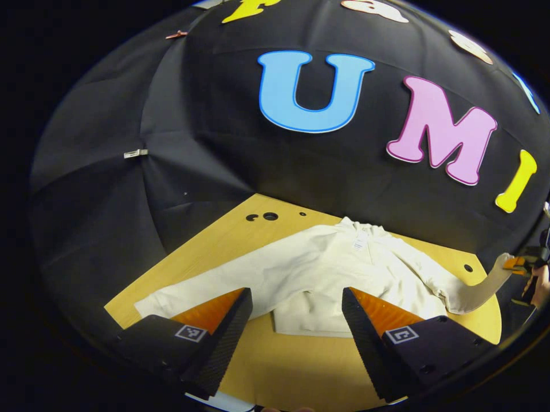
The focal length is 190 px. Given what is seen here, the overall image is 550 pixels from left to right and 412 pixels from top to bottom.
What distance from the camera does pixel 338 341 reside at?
24.3 cm

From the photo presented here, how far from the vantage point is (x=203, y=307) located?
109 millimetres

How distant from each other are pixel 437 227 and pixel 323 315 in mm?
561

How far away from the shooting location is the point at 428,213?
0.472 meters

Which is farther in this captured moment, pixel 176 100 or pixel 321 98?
pixel 176 100

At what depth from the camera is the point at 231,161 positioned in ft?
2.297

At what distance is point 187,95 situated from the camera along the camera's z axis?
0.560 metres

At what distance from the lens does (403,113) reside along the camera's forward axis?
13.54 inches

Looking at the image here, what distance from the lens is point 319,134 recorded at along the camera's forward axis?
494 mm

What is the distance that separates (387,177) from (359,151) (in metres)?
0.128

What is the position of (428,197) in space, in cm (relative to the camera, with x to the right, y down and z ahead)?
(49.4, -3.6, 44.2)

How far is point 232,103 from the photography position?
538 mm

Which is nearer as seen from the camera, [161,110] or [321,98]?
[321,98]

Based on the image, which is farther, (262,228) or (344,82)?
(262,228)

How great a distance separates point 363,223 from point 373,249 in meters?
0.150

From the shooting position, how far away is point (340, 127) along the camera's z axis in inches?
17.83

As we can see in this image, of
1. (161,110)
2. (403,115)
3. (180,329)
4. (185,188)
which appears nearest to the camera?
(180,329)

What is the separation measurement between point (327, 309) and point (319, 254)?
192 mm

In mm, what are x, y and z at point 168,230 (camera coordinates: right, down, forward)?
(-485, 118, 721)

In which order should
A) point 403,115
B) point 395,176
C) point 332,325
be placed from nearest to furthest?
point 332,325
point 403,115
point 395,176

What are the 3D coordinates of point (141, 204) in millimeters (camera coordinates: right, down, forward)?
(-559, -12, 617)

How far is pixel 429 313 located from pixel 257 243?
53.1cm

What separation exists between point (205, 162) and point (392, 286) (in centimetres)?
82.1
